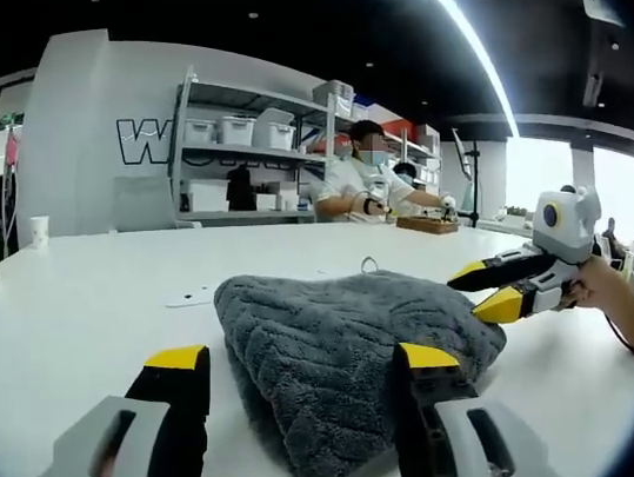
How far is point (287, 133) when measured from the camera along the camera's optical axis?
2.15m

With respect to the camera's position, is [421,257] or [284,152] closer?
[421,257]

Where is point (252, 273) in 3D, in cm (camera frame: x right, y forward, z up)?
(-10.6, 39.7, -5.8)

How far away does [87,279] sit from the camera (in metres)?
0.26

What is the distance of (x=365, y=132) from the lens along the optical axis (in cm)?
145.8

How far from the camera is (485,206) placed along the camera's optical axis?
4434mm

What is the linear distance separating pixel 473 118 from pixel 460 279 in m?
5.28

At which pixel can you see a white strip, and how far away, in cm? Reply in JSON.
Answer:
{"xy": [191, 299], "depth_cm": 27.5}

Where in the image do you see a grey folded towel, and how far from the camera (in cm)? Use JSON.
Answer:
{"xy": [352, 351], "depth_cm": 12.1}

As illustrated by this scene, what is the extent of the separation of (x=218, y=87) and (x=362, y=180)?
1.49m

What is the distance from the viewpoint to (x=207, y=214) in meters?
1.89

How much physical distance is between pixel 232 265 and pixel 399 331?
0.36 m

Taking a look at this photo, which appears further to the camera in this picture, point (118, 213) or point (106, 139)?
point (106, 139)

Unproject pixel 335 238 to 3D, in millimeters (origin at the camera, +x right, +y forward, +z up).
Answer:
(59, 785, 0)

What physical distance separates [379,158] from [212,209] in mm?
1474

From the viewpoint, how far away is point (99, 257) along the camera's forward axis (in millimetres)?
375

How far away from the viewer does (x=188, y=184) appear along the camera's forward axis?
1972 millimetres

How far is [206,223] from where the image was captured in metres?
2.17

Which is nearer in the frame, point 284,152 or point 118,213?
point 118,213

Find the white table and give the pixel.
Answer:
(59, 333)
